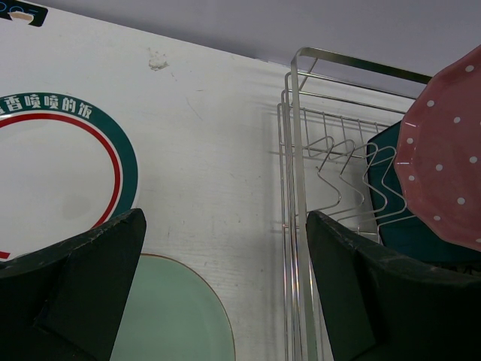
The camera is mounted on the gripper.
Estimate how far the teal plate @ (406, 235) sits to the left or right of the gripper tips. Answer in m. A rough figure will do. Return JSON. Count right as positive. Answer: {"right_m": 0.21}
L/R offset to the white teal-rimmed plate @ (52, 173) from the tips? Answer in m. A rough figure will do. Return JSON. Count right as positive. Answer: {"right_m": -0.19}
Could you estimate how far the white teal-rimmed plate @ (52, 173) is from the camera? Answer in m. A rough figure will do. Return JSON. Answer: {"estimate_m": 0.31}
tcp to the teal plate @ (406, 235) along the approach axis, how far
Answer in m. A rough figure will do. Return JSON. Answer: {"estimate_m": 0.09}
